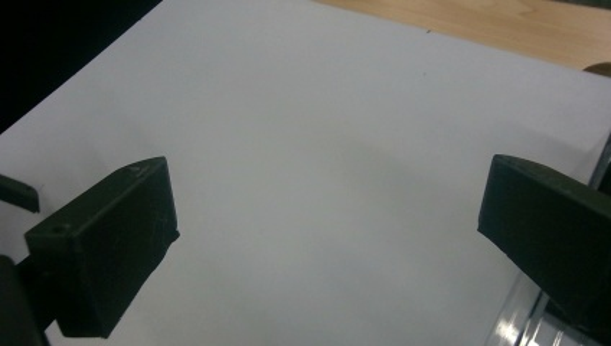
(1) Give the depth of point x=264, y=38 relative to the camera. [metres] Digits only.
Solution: 0.373
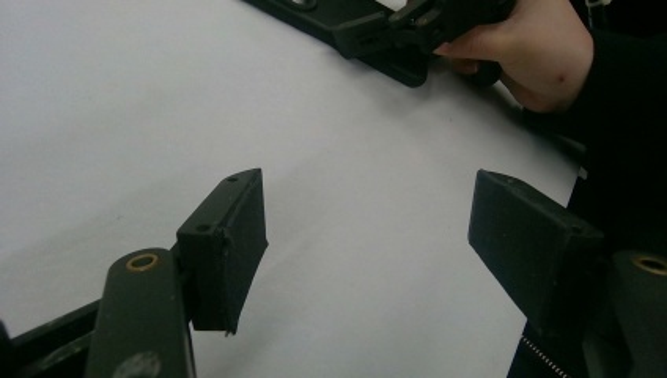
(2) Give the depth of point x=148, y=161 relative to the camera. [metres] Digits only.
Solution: 0.163
